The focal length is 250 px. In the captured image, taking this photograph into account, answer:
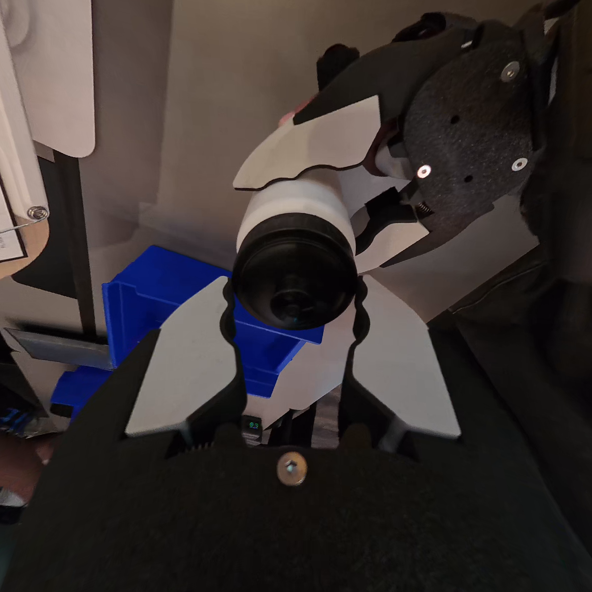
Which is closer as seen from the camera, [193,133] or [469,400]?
[469,400]

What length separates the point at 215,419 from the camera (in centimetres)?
6.8

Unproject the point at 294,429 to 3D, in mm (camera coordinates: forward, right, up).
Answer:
(1214, -5, -652)

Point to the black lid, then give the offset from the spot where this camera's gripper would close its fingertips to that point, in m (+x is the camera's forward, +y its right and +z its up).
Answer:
(293,272), offset (-0.026, 0.000, 0.001)

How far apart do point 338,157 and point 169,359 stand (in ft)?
0.405

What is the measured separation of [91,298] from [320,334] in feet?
1.359

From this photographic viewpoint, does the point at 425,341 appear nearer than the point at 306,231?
Yes

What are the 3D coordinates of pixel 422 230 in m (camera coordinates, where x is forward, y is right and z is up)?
(0.155, 0.079, 0.041)

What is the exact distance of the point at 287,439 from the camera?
3.467ft

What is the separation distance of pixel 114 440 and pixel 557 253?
0.403 feet

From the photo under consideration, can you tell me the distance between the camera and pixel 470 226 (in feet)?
1.094

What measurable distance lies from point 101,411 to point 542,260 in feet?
1.739

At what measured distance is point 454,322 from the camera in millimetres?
489

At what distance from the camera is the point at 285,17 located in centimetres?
20.4

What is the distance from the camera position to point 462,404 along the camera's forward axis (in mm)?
65

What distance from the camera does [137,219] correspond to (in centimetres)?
33.5

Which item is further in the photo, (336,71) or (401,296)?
(401,296)

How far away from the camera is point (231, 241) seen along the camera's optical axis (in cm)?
35.7
